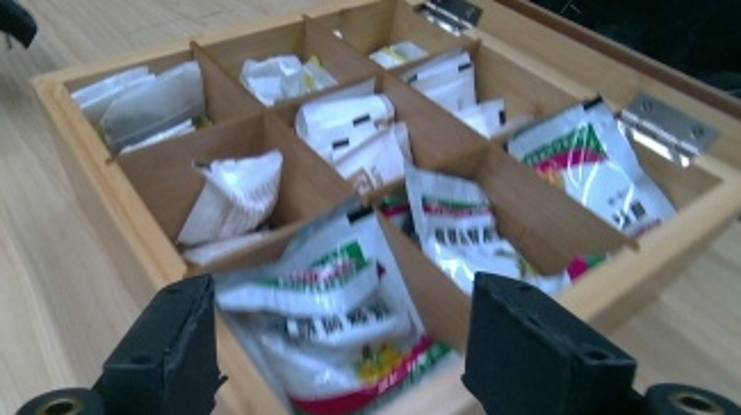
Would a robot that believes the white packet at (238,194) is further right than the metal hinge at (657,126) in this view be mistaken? yes
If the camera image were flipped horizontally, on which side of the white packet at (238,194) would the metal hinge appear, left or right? left
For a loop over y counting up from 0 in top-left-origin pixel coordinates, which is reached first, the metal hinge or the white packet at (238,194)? the metal hinge
